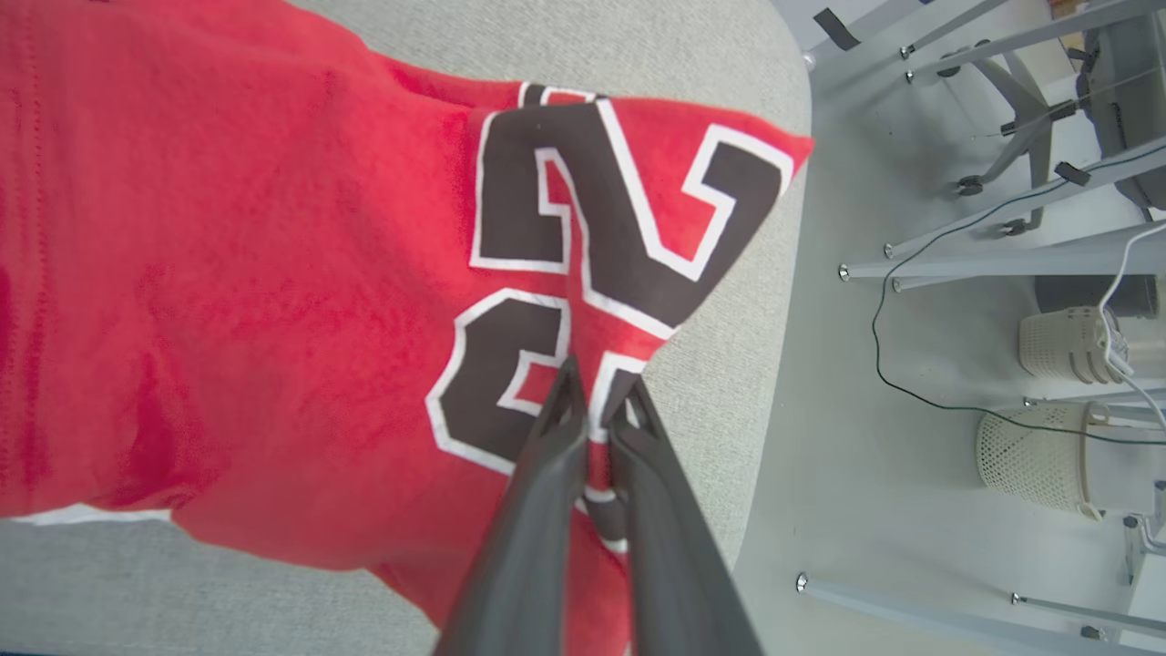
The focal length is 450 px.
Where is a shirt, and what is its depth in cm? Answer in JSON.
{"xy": [274, 274], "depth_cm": 11.9}
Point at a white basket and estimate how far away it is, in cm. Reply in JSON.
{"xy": [1034, 451], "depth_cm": 114.4}
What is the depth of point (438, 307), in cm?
11.6
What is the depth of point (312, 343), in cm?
11.7
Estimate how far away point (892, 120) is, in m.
1.263
